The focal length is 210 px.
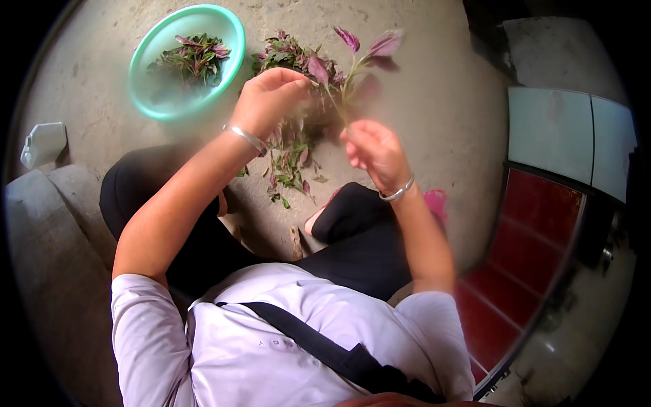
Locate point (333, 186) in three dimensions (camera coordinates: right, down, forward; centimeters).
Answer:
(3.3, -5.3, 72.9)

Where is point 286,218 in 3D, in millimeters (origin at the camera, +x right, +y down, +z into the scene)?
(-126, 59, 702)

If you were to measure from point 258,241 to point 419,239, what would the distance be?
554 millimetres

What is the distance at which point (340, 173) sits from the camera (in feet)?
2.398

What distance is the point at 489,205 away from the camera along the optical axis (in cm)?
111.2

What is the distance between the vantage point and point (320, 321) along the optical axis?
19.4cm

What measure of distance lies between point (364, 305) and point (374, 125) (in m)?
0.231

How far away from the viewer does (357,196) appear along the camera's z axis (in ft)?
1.827

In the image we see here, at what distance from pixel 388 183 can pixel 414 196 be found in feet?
0.144

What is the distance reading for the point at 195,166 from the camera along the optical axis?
174 millimetres

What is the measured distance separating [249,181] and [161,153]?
1.131 ft

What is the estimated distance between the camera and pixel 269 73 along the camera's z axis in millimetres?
205

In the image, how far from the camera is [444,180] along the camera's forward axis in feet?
3.016

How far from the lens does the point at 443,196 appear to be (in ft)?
2.993

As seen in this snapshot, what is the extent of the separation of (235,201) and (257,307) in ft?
1.610

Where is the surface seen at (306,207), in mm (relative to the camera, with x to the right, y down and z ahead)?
(-61, 20, 711)

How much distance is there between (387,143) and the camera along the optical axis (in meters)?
0.258

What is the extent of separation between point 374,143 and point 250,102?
0.156m
